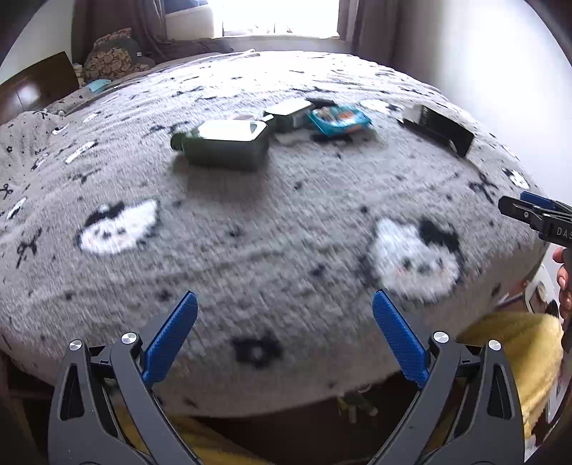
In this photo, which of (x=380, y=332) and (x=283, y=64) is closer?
(x=380, y=332)

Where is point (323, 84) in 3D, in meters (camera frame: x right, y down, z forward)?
(0.081, -0.329, 0.414)

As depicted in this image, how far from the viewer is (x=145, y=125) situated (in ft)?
0.98

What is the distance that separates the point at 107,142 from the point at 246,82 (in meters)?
0.32

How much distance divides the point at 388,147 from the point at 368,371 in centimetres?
24.0

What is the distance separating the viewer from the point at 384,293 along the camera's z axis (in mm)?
104

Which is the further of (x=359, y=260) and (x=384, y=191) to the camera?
(x=384, y=191)

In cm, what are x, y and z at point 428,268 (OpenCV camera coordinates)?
(10.4, 2.8, 13.8)

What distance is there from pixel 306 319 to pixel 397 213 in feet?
0.36

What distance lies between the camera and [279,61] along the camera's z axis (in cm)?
61.4

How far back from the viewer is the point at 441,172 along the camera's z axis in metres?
0.21

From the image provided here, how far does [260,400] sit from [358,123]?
0.986 feet

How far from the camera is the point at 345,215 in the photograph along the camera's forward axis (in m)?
0.16

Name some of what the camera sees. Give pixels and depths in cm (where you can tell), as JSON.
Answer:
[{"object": "dark headboard", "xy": [32, 89]}, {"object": "blue snack wrapper", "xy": [338, 119], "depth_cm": 25.3}, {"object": "bright window", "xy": [279, 18]}, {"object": "black carton", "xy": [438, 129], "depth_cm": 26.1}, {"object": "dark green bottle", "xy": [225, 144], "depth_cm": 17.8}, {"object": "green box", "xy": [289, 114], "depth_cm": 23.1}]

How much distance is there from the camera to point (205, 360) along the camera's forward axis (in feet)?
0.36

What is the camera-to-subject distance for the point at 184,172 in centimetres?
19.6

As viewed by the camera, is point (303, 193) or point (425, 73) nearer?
point (303, 193)

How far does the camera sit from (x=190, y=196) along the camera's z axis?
0.571 ft
